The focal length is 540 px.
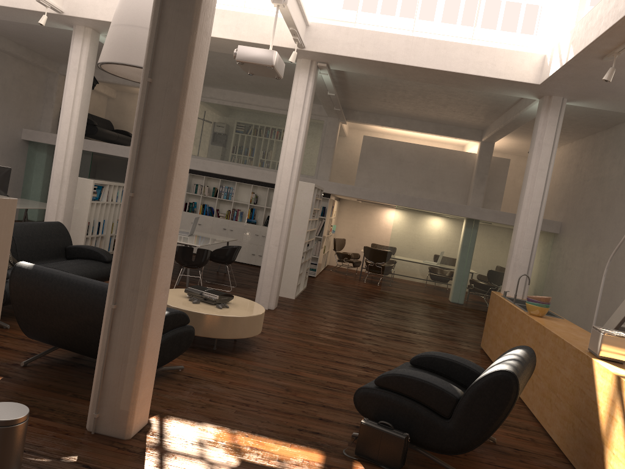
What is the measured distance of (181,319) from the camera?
6.15 m

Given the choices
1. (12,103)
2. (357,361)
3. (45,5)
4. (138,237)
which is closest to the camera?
(138,237)

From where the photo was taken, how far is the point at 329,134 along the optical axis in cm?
1697

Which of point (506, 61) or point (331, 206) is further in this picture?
point (331, 206)

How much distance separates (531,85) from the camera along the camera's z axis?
31.6 ft

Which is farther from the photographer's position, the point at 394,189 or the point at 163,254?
the point at 394,189

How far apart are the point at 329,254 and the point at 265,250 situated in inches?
392

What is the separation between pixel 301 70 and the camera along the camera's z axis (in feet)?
34.7

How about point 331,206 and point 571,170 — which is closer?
point 571,170

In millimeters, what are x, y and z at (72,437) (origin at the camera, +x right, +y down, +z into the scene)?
(-1985, 1681, 4484)

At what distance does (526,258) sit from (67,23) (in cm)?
1029

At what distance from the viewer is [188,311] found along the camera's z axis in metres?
7.19

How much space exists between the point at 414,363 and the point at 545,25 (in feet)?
25.1

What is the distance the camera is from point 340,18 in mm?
10869

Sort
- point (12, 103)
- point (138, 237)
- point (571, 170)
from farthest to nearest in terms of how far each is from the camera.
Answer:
point (12, 103), point (571, 170), point (138, 237)

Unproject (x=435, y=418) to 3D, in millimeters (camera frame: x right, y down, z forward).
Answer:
(1132, 1689, 4984)

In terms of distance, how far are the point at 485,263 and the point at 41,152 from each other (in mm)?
14503

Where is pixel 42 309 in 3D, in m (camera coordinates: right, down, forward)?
(-2.73, 0.76, 5.47)

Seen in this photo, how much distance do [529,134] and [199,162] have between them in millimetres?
9834

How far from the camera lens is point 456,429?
4.88 meters

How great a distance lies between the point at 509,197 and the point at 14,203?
1888 cm

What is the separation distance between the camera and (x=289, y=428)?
5.42 metres

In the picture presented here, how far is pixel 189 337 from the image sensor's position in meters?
6.37
